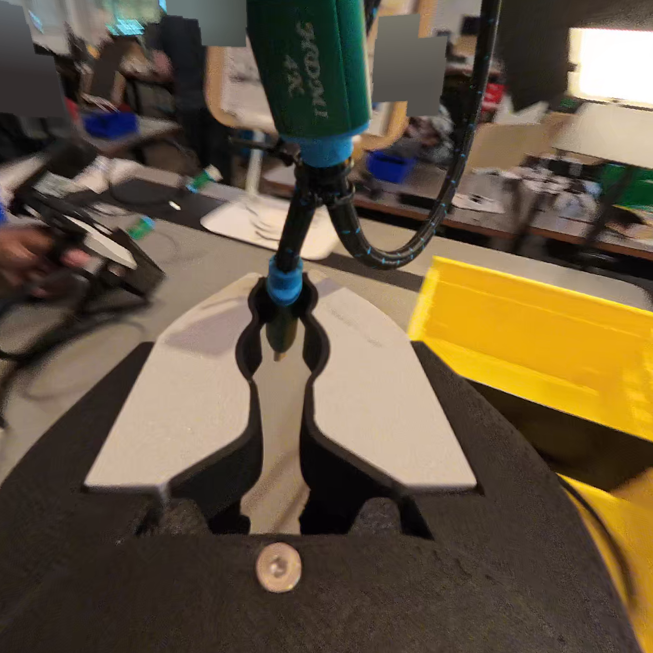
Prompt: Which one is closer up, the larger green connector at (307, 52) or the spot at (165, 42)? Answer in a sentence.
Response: Of the spot at (165, 42) and the larger green connector at (307, 52), the one nearer the lens is the larger green connector at (307, 52).

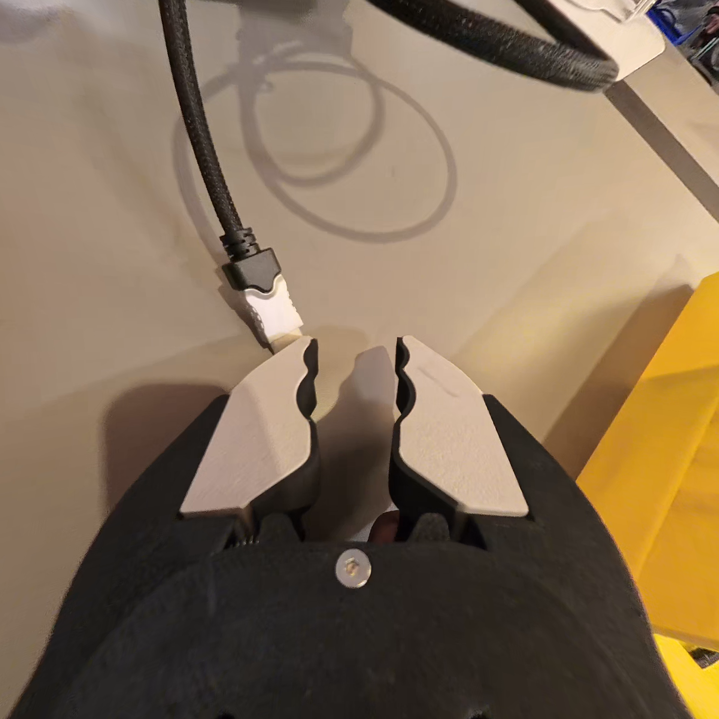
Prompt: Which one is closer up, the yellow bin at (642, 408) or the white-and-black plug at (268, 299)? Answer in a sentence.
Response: Of the white-and-black plug at (268, 299) and the yellow bin at (642, 408), the one nearer the lens is the white-and-black plug.

